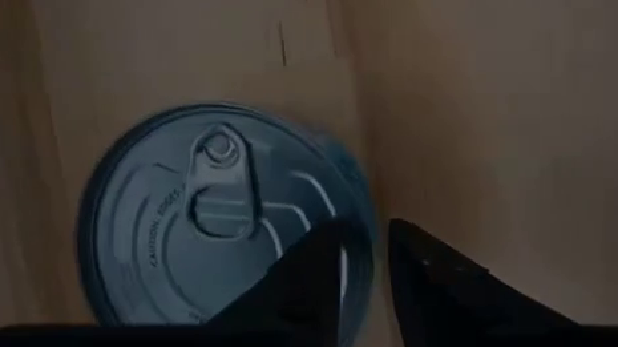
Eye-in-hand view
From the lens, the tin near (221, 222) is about 116 millimeters away.
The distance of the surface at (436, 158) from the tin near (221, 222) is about 70 millimeters.
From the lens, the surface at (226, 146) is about 113 millimeters away.
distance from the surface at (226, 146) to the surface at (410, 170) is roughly 61 millimeters
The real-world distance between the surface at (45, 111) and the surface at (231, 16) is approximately 81 millimeters.
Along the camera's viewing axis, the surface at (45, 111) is 165 millimeters out.
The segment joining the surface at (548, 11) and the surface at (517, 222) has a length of 65 millimeters.
